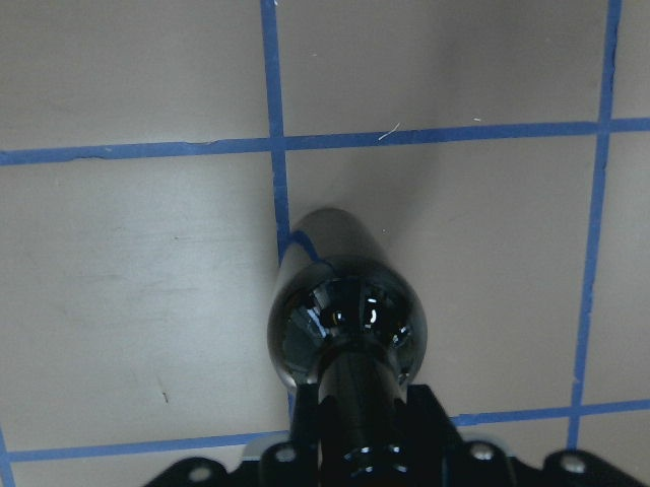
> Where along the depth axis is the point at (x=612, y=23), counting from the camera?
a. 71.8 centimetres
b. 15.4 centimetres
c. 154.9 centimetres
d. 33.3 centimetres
d
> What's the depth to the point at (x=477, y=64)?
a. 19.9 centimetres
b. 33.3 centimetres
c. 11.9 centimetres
b
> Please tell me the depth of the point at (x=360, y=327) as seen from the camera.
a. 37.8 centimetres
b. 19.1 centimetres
b
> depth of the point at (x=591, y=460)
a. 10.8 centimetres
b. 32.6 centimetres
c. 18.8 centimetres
a
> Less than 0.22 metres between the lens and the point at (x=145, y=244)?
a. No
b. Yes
a
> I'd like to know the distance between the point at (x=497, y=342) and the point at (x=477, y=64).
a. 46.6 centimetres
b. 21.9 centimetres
b
